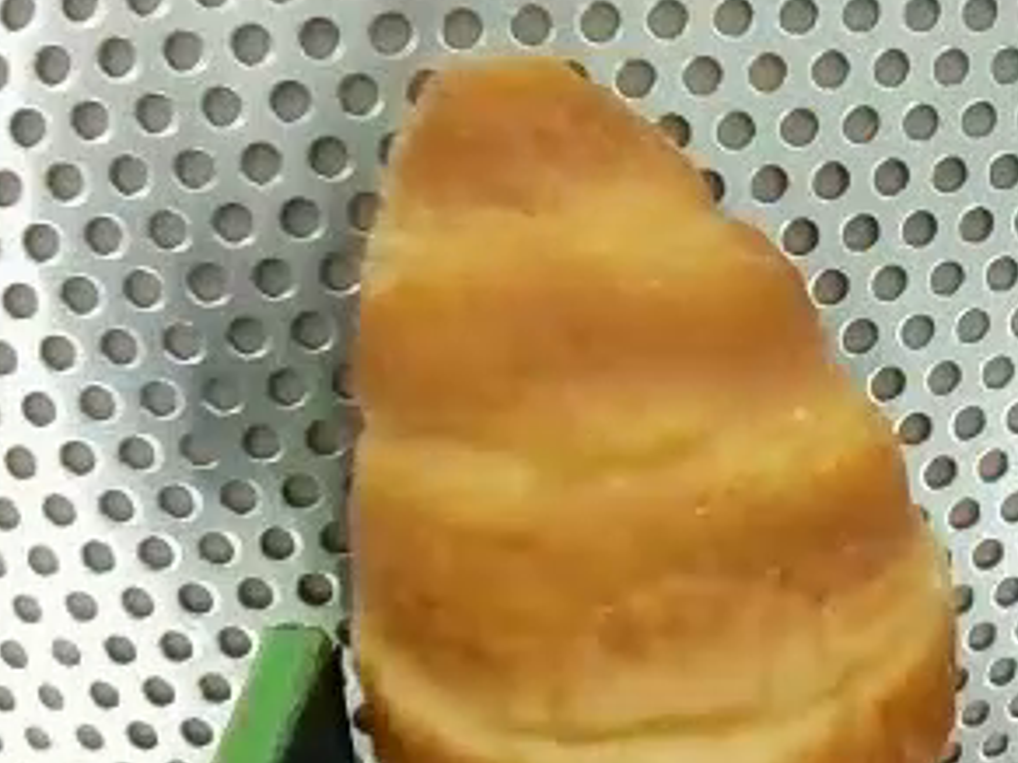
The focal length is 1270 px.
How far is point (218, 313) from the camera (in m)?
0.146
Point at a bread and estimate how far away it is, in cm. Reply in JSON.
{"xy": [624, 558], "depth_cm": 11.8}
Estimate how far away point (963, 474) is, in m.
0.172
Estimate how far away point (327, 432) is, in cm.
15.3
